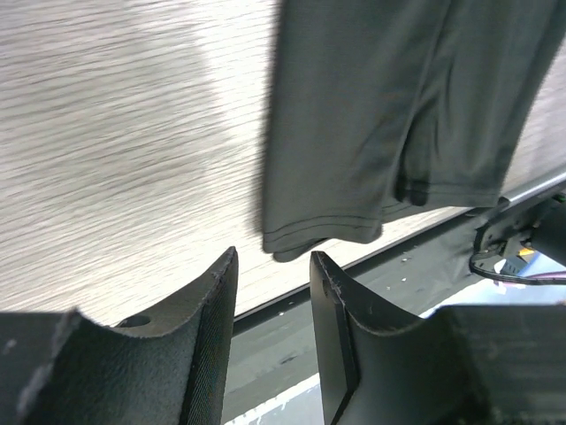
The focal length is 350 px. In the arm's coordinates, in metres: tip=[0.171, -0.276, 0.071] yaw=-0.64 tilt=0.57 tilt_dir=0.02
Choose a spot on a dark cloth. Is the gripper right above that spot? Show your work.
Dark cloth: at (401, 97)
Where the gripper would land: (227, 197)
Gap right in the image ~ 0.116 m
Gap up in the image ~ 0.044 m
Image right, in the arm's axes = (cos(yaw), sin(yaw)) = (cos(-0.64), sin(-0.64)) = (0.802, -0.597)
Image up, in the arm's axes = (-sin(yaw), cos(yaw)) = (0.597, 0.802)
Move = gap right * image right + gap up * image up = 0.116 * (0.802, -0.597) + 0.044 * (0.597, 0.802) = (0.119, -0.034) m
New position = tip + move = (0.171, -0.276) + (0.119, -0.034) = (0.290, -0.310) m
Length of the move = sqrt(0.119**2 + (-0.034)**2) = 0.124 m
Lined up (within 0.02 m)? 0.124 >= 0.02, so no
